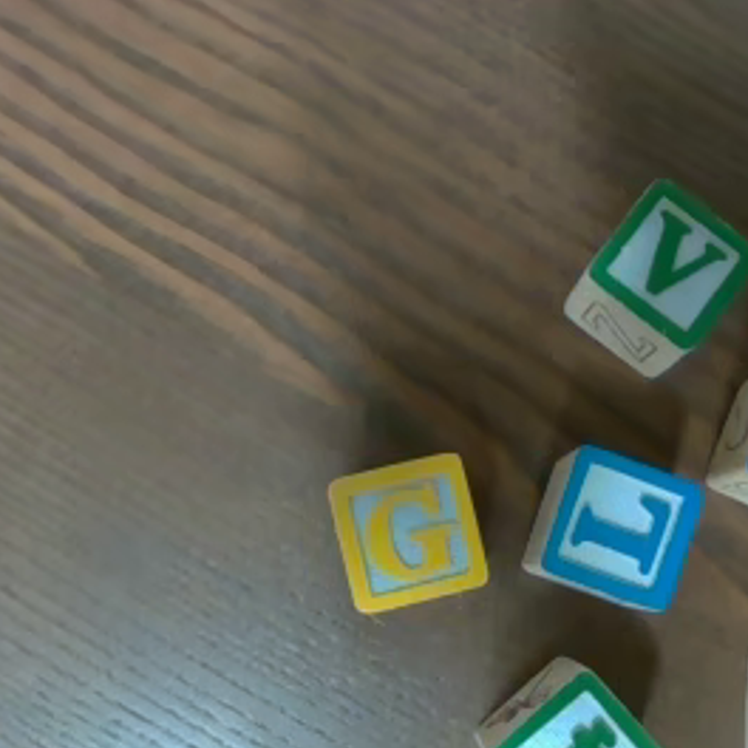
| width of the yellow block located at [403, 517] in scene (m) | 0.030 |
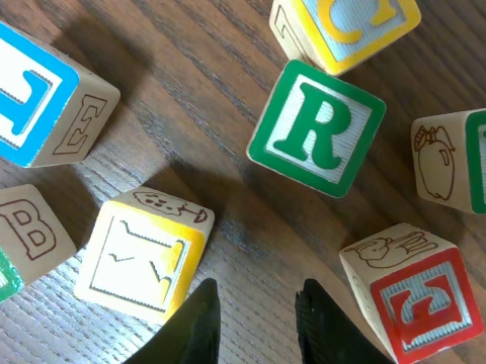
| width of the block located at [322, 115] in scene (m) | 0.030 |
